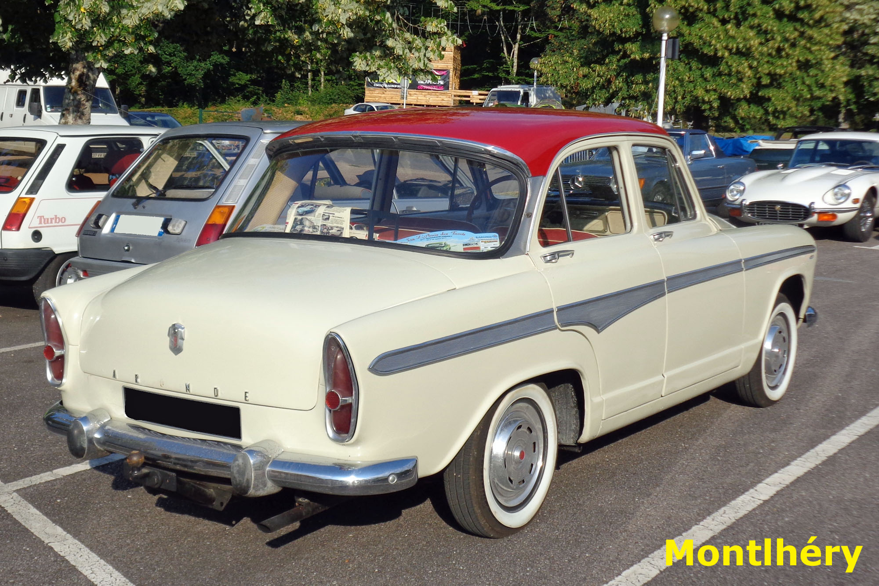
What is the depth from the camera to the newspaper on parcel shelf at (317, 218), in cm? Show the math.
Edge pixels: (286, 215), (350, 220)
True size across the view ≈ 29.8 cm
Size in the image = √((350 − 286)² + (220 − 215)²) = 64 px
Focal length ≈ 910 px
Depth = focal length × true size ÷ size in the image = 910 × 29.8 ÷ 64 = 423.7 cm
